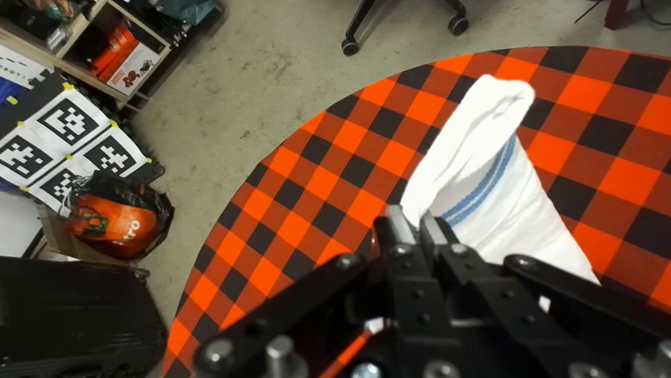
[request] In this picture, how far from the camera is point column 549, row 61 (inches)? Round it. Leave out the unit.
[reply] 19
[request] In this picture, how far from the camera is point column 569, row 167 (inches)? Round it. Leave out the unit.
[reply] 17
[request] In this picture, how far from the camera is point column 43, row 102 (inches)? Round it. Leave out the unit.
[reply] 62
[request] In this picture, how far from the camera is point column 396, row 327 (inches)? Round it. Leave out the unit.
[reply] 4
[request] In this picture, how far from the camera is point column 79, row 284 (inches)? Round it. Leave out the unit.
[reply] 56
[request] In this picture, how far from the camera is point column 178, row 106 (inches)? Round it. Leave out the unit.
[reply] 79
